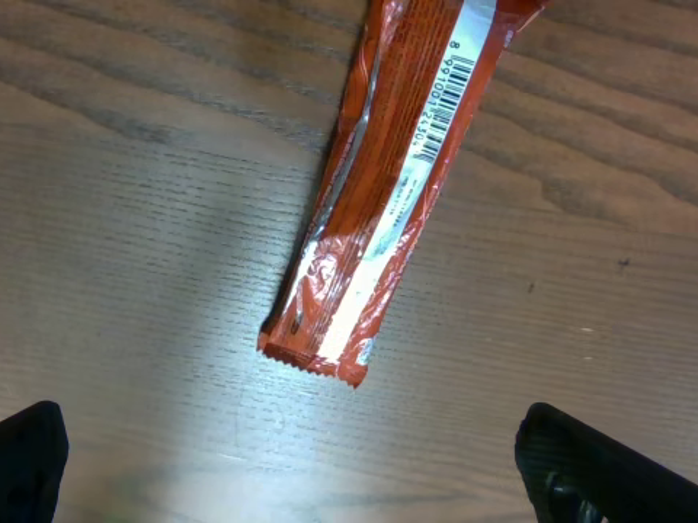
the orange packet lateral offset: right by 42 mm
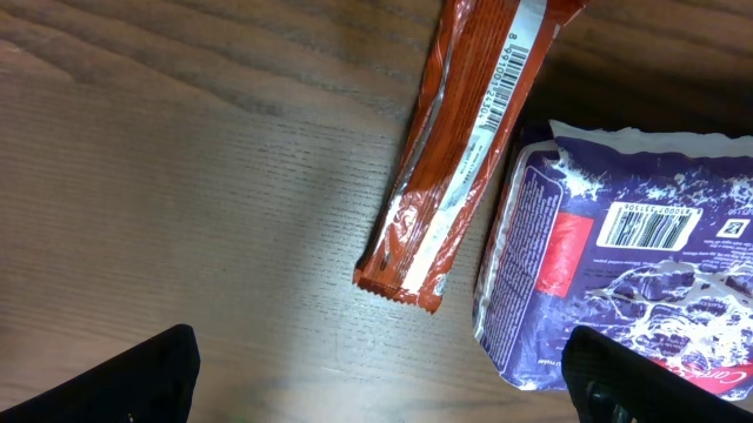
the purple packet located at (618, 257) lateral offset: right by 92 mm
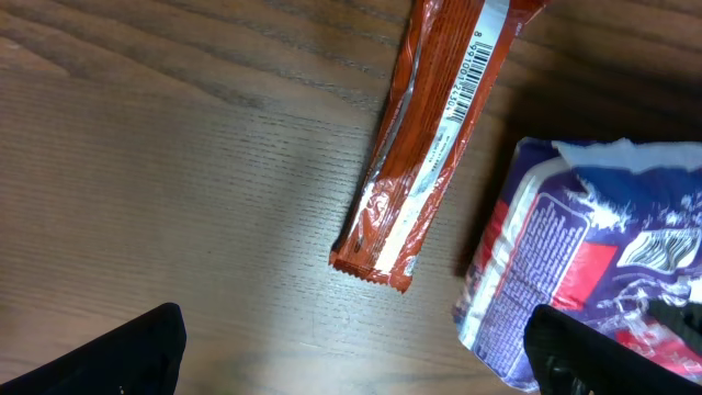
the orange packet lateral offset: right by 42 mm
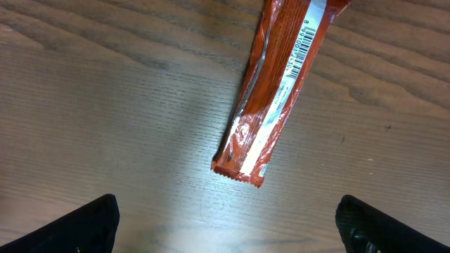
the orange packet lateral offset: right by 42 mm
